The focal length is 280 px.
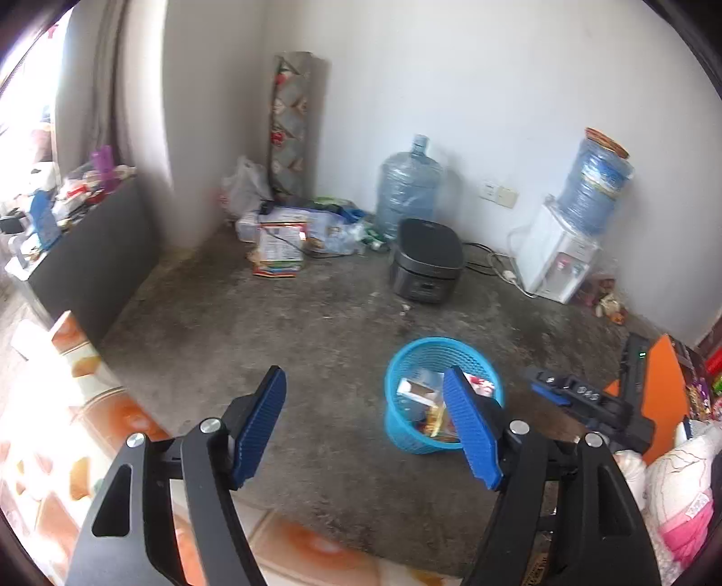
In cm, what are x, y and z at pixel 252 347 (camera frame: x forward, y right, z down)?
(76.2, -31.8, 12.9)

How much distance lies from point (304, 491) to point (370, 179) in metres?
1.26

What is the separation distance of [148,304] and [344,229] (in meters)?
0.82

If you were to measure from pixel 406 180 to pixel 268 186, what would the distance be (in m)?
0.65

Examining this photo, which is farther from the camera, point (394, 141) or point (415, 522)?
point (394, 141)

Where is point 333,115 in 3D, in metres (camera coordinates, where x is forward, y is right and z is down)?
(1.042, -0.127, -0.851)

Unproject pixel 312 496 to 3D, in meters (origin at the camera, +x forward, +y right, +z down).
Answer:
(0.510, -0.111, 0.438)

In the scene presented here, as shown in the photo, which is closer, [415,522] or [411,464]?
[415,522]

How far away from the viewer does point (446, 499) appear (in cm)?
52.7

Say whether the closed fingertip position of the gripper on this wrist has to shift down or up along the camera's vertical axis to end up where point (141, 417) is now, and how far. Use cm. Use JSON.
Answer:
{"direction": "down", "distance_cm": 7.3}

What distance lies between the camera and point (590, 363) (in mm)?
868

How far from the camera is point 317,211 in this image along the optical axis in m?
1.14

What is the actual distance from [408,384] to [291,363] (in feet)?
1.29

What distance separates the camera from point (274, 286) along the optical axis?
0.94 meters

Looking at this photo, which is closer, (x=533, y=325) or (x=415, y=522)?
(x=415, y=522)

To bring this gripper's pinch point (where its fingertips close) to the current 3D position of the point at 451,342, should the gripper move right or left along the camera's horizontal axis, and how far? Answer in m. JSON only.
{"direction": "right", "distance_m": 0.205}

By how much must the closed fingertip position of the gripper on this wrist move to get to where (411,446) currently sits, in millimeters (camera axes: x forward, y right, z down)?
(413, 110, 278)

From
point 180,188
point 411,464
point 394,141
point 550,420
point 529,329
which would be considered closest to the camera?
point 411,464

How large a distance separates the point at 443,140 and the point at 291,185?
0.73m

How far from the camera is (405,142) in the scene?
1067mm

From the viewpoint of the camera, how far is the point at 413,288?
902 millimetres

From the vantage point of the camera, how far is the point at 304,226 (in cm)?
103.5

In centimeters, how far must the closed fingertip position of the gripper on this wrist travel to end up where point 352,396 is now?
61.2

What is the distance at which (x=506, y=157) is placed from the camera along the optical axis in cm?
97.4

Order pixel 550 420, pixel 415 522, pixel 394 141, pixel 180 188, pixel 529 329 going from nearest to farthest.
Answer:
1. pixel 415 522
2. pixel 550 420
3. pixel 180 188
4. pixel 529 329
5. pixel 394 141

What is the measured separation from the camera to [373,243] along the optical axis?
3.679ft

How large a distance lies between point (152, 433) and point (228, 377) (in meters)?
0.55
